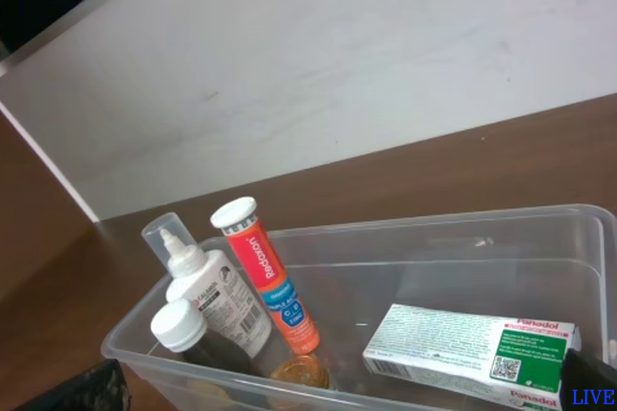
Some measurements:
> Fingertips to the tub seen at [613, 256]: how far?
155 mm
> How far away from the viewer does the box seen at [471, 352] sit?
247 mm
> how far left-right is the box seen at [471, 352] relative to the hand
86 mm right
